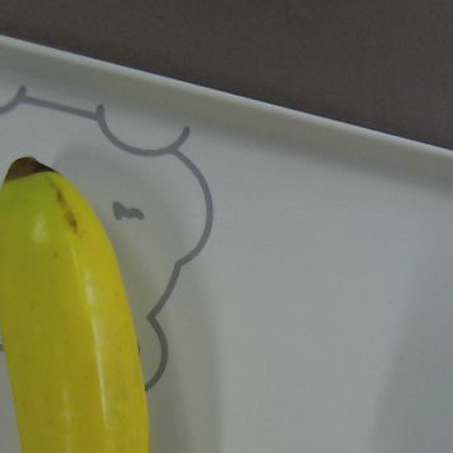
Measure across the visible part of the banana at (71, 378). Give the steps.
True size ≈ 3.7 cm
Opposite edges: (11, 382), (141, 375)
Size in pixels = √((141 - 11)² + (382 - 375)²) = 130 px
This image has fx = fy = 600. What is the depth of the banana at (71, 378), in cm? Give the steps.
Distance from the camera = focal length × true size / size in pixels = 600 × 3.7 / 130 = 17.1 cm
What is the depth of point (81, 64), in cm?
19.2
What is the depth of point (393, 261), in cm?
21.6
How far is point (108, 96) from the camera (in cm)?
20.0
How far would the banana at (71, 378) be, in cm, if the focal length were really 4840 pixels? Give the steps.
Distance from the camera = focal length × true size / size in pixels = 4840 × 3.7 / 130 = 137.8 cm
